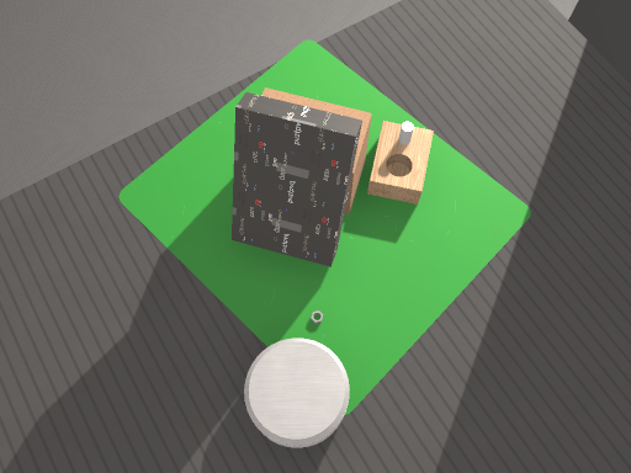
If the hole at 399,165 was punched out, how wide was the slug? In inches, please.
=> 1.0
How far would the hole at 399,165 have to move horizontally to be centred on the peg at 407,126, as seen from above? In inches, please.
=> 1.1
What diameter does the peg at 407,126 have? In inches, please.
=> 0.5
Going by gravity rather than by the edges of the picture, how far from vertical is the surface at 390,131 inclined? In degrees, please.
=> 90
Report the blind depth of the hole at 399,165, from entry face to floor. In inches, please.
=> 0.6
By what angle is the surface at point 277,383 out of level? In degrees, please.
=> 0
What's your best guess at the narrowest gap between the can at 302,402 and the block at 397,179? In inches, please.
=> 6.3
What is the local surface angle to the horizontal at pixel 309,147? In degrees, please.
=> 66
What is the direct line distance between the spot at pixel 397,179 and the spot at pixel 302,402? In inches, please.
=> 8.8
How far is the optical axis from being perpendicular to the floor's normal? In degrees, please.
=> 67
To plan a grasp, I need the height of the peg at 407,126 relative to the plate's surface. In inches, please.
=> 0.9
